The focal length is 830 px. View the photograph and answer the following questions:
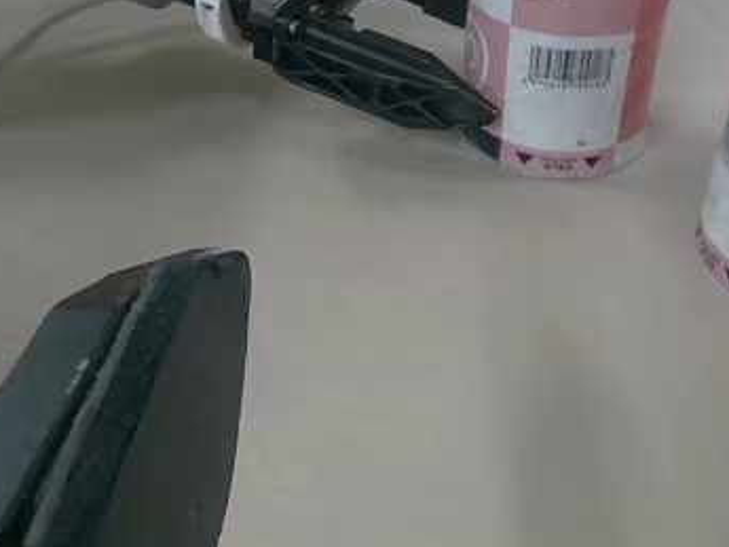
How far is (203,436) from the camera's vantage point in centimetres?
8.2

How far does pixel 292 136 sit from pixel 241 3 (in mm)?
49

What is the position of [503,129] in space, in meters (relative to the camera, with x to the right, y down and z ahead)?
(0.047, -0.049, 0.274)

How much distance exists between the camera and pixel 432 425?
19.9 cm

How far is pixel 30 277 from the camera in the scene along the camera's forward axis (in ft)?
0.800

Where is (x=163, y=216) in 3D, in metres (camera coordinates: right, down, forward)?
(-0.062, -0.018, 0.264)

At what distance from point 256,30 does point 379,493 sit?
0.171 metres

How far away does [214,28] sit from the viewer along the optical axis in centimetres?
29.2

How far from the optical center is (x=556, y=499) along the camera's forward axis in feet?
0.598

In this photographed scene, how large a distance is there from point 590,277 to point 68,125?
194 mm

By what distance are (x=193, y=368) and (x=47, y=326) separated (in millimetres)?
13

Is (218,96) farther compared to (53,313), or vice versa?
(218,96)

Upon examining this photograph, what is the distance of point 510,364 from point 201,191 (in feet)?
0.393

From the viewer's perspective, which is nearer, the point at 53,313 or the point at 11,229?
the point at 53,313

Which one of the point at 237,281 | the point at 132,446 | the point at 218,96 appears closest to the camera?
the point at 132,446

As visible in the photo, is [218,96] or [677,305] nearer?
[677,305]

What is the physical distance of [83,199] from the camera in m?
0.272

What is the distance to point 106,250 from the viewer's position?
0.826ft

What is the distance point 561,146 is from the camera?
0.878ft

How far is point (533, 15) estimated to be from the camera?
0.244 metres

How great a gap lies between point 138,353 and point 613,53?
0.212 metres

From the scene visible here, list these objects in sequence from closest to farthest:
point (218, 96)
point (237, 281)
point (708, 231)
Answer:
point (237, 281), point (708, 231), point (218, 96)

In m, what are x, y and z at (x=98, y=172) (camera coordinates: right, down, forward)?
(-0.089, -0.034, 0.284)
